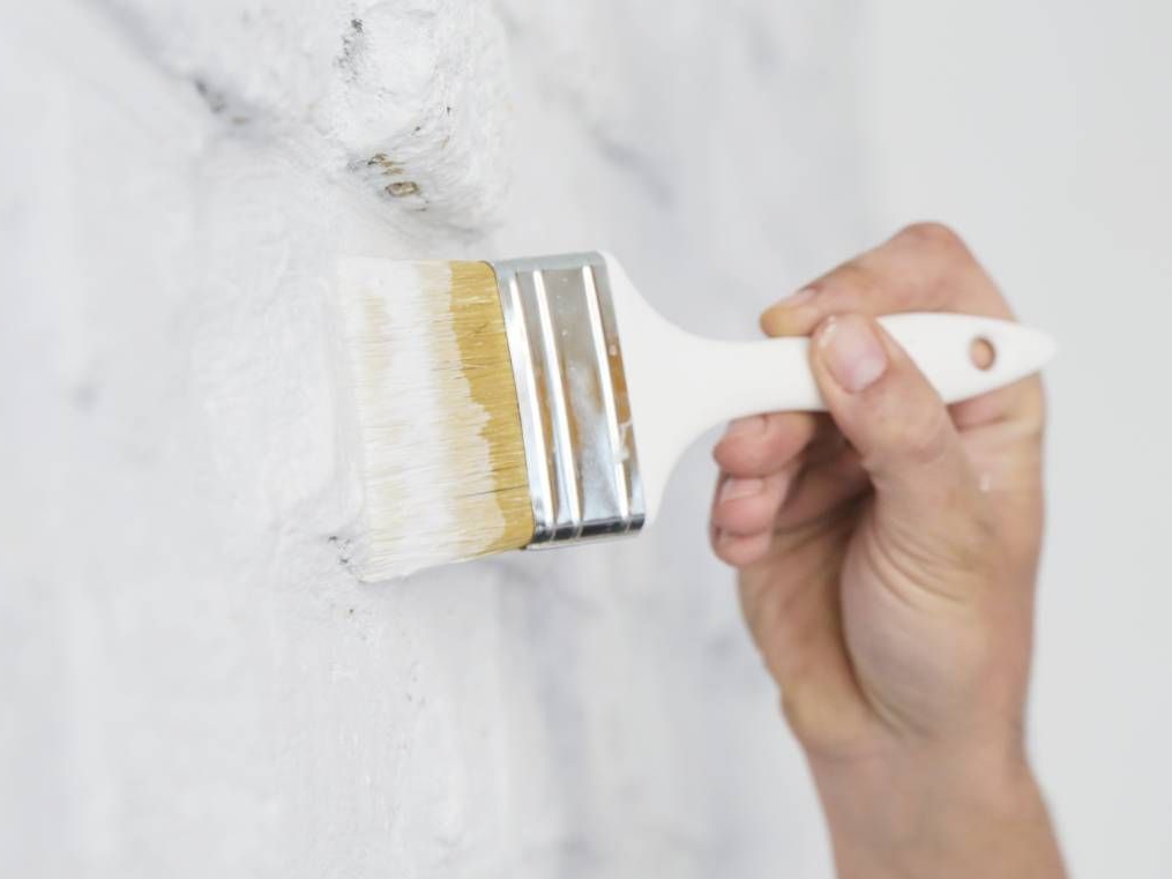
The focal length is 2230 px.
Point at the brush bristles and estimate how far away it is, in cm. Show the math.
Location: (434, 415)
Opposite edges: (417, 262), (448, 561)
Size in the image = sqrt((448 - 417)**2 + (561 - 262)**2) = 301 px
Actual size ~ 7.1 cm
Depth = focal length * actual size / size in the image = 2230 * 7.1 / 301 = 52.6 cm
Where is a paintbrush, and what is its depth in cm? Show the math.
Location: (566, 397)
Opposite edges: (360, 425), (1047, 342)
Size in the image = sqrt((1047 - 360)**2 + (425 - 342)**2) = 692 px
Actual size ~ 16.6 cm
Depth = focal length * actual size / size in the image = 2230 * 16.6 / 692 = 53.5 cm
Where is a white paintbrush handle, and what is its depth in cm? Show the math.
Location: (913, 333)
Opposite edges: (674, 366), (1052, 344)
Size in the image = sqrt((1052 - 674)**2 + (366 - 344)**2) = 379 px
Actual size ~ 10.5 cm
Depth = focal length * actual size / size in the image = 2230 * 10.5 / 379 = 61.8 cm
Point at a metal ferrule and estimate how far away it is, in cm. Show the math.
Location: (573, 397)
Opposite edges: (550, 257), (591, 536)
Size in the image = sqrt((591 - 550)**2 + (536 - 257)**2) = 282 px
Actual size ~ 6.8 cm
Depth = focal length * actual size / size in the image = 2230 * 6.8 / 282 = 53.8 cm
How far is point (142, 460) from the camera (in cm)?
44.3
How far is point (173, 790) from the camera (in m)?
0.44
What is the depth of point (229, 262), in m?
0.48
